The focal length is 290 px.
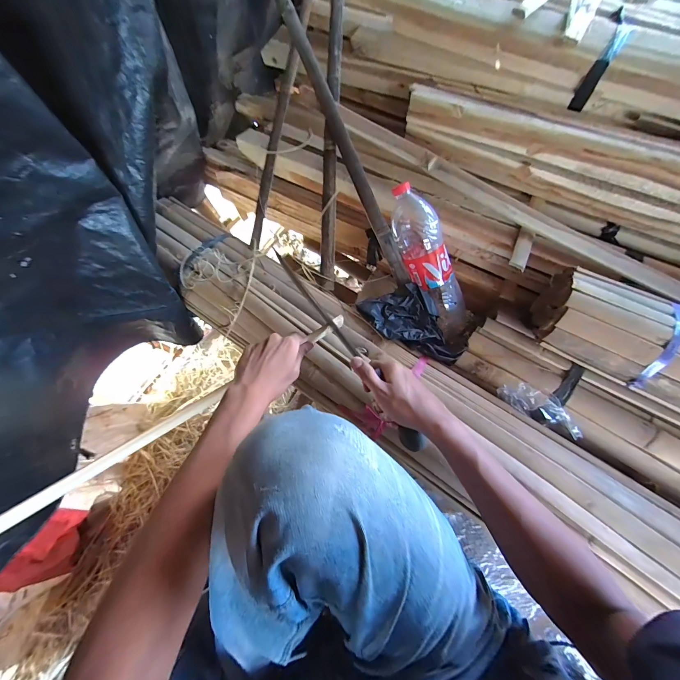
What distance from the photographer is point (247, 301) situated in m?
0.576

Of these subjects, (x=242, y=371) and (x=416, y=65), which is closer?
(x=242, y=371)

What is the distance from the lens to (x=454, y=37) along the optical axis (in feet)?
1.891

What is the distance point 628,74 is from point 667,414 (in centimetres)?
54.3

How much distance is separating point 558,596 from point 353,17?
103.4cm

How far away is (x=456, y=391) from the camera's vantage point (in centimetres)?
49.7

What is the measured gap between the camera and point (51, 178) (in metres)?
0.388

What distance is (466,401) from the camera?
1.602 feet

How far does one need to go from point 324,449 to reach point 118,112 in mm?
524

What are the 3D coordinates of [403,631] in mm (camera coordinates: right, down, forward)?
(58, 269, 270)

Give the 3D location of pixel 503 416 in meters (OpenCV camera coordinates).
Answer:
(0.267, 0.125, 0.476)

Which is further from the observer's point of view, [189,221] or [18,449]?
[189,221]

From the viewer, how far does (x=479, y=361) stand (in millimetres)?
528

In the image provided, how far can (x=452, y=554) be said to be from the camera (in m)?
0.287

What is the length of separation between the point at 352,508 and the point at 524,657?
1.076 ft

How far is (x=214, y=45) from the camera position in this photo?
0.616 meters

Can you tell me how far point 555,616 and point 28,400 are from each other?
83.0 centimetres

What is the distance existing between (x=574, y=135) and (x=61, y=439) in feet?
3.619

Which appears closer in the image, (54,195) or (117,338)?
(54,195)

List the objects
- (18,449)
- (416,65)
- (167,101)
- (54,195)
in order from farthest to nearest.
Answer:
(416,65) > (18,449) > (167,101) > (54,195)

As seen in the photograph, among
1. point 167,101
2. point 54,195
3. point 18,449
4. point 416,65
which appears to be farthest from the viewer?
point 416,65

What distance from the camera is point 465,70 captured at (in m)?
0.598

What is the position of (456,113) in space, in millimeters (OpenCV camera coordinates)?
(216, -421, 544)
